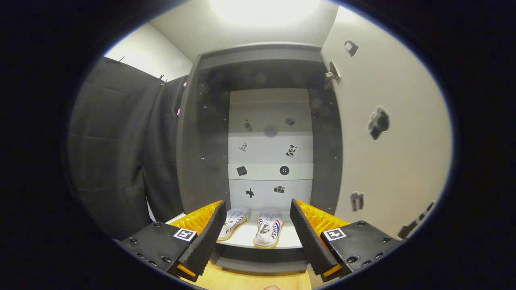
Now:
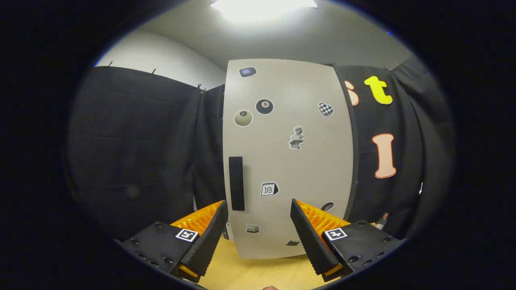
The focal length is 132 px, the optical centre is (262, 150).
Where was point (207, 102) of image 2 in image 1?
[165, 95]
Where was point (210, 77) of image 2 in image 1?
[175, 67]
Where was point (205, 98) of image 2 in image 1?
[164, 90]
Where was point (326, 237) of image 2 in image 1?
on the gripper
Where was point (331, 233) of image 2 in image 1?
on the gripper
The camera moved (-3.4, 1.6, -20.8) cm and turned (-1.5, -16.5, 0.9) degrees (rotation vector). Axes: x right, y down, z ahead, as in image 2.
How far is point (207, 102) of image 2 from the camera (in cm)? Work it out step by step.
In image 1: (165, 95)
Lens distortion: too large to triangulate
Depth by eye ~ 111.4 cm
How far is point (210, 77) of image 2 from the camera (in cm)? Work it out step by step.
In image 1: (175, 67)
Lens distortion: too large to triangulate
Depth by eye ~ 174.4 cm
